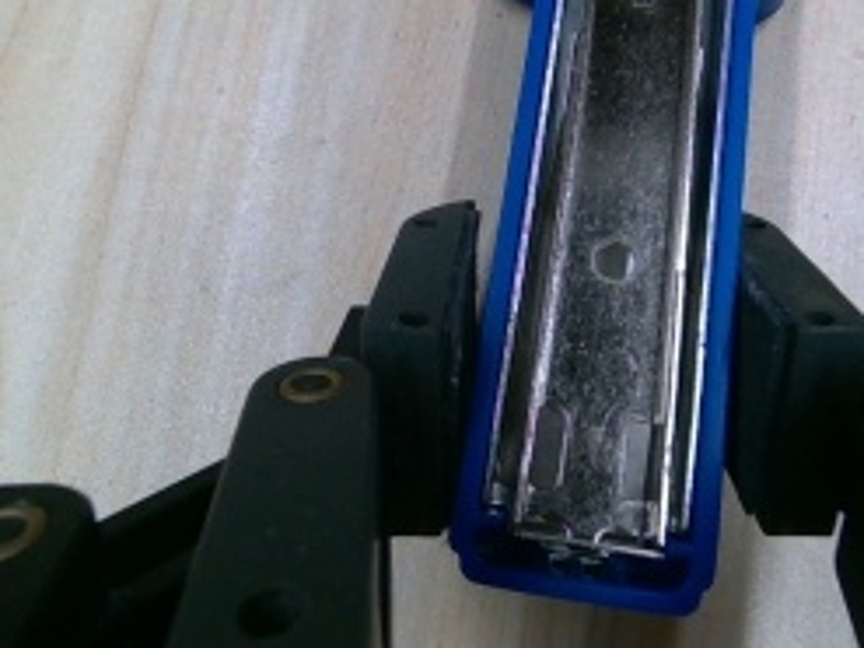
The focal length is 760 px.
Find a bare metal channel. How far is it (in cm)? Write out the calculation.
Location: (599, 387)
Edge pixels: (532, 189), (713, 208)
Span in pixels = sqrt((713 - 532)**2 + (208 - 189)**2) = 182 px
Real span ~ 2.1 cm
Distance from the camera = focal length * real span / span in pixels = 760 * 2.1 / 182 = 8.8 cm
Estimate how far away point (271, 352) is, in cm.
11.1
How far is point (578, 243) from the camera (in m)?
0.087
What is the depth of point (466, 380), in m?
0.080
